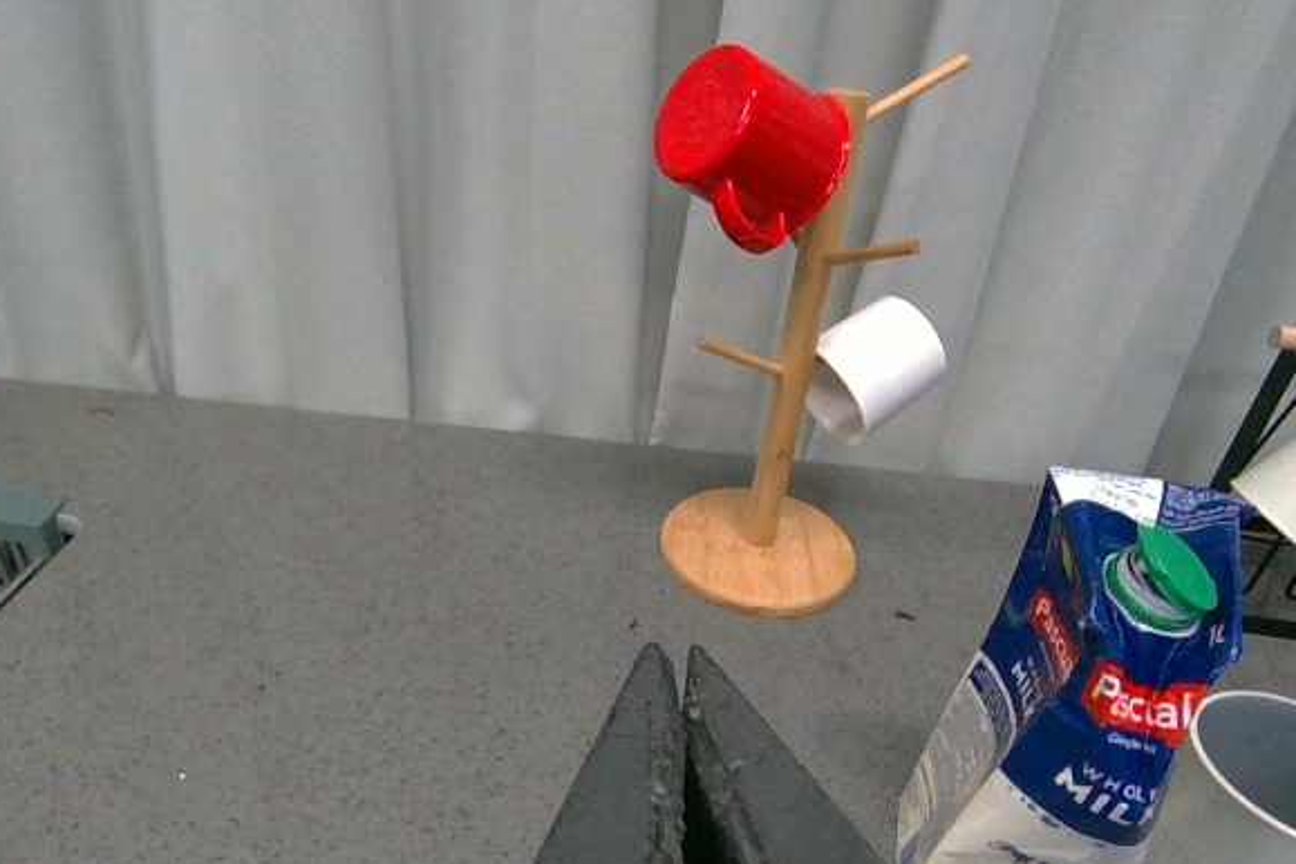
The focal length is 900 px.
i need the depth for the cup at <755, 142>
39.9 cm
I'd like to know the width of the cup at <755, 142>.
9.2 cm
